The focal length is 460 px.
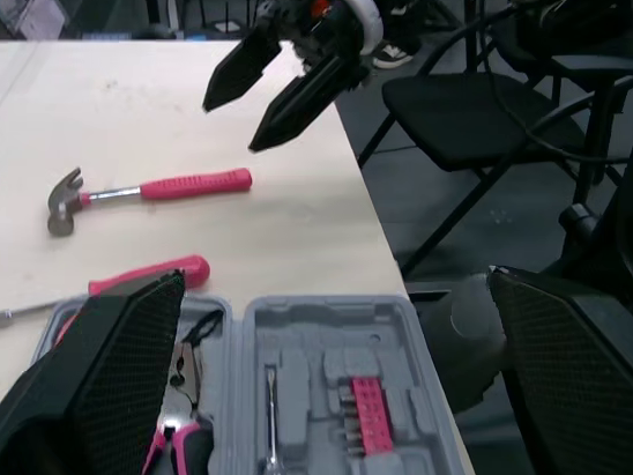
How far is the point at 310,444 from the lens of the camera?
25.2 centimetres

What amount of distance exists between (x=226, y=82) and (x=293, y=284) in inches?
6.26

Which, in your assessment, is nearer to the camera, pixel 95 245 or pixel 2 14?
pixel 95 245

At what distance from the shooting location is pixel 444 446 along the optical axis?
0.254 m

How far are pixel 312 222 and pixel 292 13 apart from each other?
0.556ft

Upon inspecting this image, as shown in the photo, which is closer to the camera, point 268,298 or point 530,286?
point 530,286

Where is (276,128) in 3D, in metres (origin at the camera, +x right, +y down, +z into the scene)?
(-0.025, -0.068, 0.284)

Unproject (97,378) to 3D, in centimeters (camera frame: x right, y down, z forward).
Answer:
(-3.0, 1.9, 6.0)

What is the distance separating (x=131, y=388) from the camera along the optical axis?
70 millimetres

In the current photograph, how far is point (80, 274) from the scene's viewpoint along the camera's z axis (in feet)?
1.117

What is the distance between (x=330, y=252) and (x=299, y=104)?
13.2cm

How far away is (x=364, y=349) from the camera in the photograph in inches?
11.61

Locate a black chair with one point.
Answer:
[477, 116]

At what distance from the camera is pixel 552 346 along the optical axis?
79 mm

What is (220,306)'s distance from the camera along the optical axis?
12.21 inches

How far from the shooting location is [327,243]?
38.0 centimetres

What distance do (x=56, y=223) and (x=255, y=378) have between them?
0.223m

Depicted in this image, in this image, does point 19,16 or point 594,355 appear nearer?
point 594,355
